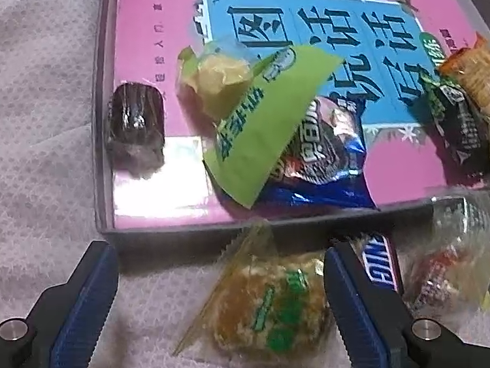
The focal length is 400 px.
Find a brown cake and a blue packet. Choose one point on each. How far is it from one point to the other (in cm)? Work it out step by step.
Brown cake: pixel (136, 120), depth ≈ 17.9 cm
Blue packet: pixel (321, 159), depth ≈ 18.2 cm
Gap in the image plane ≈ 8.6 cm
Depth gap = 18.2 - 17.9 = 0.3 cm
Distance = sqrt(gap in the image plane^2 + depth gap^2) = sqrt(8.6^2 + 0.3^2) = 8.6 cm
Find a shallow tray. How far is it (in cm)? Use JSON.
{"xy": [100, 104], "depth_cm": 18.5}
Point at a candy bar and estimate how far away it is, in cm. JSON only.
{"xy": [383, 264], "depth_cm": 17.2}
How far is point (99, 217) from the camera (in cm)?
15.2
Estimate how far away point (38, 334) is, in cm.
7.3
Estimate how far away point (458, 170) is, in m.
0.219
